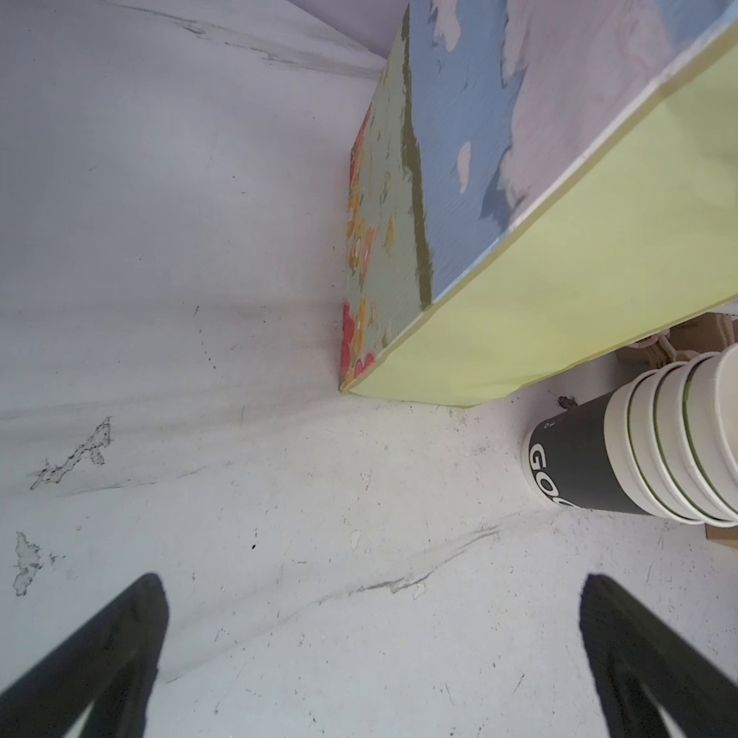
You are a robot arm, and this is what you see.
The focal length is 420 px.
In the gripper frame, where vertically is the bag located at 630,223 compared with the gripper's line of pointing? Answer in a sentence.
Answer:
Measured in the wrist cam image, the bag located at 630,223's vertical distance from the end effector's aim line is 66 millimetres up.
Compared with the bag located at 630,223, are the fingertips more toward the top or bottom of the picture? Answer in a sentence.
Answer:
The fingertips are closer to the bottom edge than the bag located at 630,223.
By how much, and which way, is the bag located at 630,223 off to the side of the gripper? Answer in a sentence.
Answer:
Measured left/right from the fingertips, the bag located at 630,223 sits 79 millimetres right.
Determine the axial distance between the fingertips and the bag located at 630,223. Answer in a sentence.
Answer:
Measured along the approach axis, the fingertips are short of the bag located at 630,223 by 69 millimetres.
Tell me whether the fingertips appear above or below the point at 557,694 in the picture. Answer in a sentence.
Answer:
In the picture, the fingertips are above the point at 557,694.
